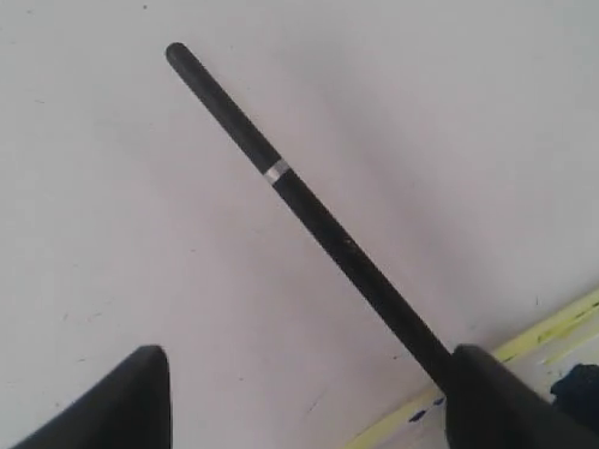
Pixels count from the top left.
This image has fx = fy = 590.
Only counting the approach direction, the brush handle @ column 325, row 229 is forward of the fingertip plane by 9.8 cm.
